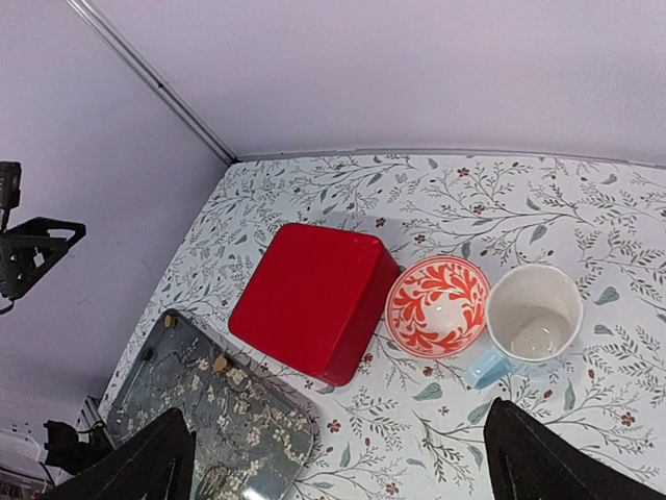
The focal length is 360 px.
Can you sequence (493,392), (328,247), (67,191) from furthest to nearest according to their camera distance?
(67,191)
(328,247)
(493,392)

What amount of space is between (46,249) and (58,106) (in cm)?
49.2

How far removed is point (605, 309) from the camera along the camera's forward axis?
0.30 metres

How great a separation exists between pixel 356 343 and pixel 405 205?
0.723ft

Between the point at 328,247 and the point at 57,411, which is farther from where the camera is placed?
the point at 57,411

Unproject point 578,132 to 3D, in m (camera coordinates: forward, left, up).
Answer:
(0.389, -0.331, 0.157)

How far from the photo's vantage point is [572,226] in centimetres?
36.7

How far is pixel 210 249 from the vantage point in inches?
28.12

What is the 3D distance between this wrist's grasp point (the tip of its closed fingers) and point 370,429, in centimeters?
31.4

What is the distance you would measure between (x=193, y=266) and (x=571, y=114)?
28.96 inches

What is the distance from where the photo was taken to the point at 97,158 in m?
0.65

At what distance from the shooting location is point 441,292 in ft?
1.29

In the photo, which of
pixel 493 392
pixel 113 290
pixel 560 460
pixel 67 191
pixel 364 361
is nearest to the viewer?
pixel 560 460

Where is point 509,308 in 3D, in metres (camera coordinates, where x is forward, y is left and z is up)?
(0.291, -0.157, -0.054)

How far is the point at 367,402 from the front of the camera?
1.266ft

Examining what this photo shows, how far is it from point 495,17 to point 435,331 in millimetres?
371

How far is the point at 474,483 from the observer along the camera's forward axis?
280 millimetres

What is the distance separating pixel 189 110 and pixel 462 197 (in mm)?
684

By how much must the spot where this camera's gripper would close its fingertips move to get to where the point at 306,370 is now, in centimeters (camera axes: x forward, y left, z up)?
(28.1, 3.3, -8.1)

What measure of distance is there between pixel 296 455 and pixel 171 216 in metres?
0.66

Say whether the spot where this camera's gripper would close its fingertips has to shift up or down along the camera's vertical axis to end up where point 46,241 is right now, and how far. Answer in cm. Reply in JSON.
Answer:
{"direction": "up", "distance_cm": 6.0}

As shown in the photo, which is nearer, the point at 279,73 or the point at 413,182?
the point at 413,182

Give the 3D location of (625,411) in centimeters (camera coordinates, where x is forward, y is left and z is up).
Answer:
(23.7, -28.1, -15.8)

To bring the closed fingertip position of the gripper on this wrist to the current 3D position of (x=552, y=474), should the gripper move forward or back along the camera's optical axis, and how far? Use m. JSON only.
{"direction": "back", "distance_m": 0.037}

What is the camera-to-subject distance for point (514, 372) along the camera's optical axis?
0.32m

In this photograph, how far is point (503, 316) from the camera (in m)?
0.29

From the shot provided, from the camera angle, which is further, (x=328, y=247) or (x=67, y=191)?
(x=67, y=191)
